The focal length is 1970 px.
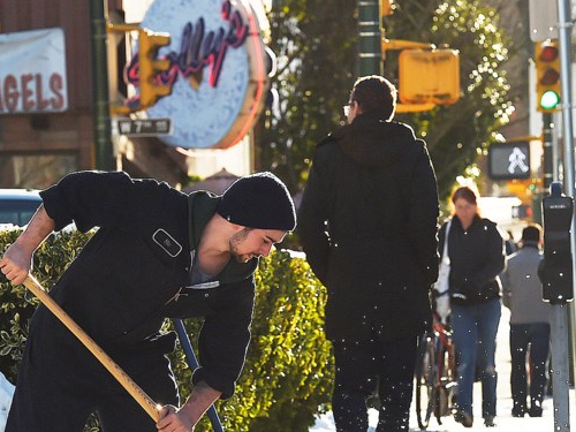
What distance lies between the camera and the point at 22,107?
25.8m

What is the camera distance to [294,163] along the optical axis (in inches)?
1274

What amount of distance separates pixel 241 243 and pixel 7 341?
2.86 meters

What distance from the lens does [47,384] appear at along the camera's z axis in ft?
20.9

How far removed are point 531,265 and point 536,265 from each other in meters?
0.06

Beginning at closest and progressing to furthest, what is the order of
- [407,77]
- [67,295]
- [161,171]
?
[67,295] < [407,77] < [161,171]

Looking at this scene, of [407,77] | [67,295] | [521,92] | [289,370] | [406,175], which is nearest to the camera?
[67,295]

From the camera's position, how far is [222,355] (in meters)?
6.32

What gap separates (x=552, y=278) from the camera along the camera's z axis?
903 centimetres

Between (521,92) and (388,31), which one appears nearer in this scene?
(388,31)

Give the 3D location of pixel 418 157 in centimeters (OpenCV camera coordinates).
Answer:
(62, -28, 937)

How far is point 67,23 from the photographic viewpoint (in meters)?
25.9

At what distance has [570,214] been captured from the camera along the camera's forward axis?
9098 mm

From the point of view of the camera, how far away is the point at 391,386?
916 cm

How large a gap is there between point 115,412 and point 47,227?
646 millimetres

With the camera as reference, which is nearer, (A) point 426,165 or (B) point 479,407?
(A) point 426,165

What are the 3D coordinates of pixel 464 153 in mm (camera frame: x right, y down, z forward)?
(3109, -1095, 34555)

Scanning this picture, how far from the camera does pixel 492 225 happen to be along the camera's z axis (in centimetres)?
1564

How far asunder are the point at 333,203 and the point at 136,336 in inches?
123

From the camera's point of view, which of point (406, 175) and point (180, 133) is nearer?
point (406, 175)

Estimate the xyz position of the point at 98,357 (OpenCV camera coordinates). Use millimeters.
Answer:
(-596, 446, 6204)

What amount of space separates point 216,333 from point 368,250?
2.95 meters

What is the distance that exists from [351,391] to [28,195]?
5.31m
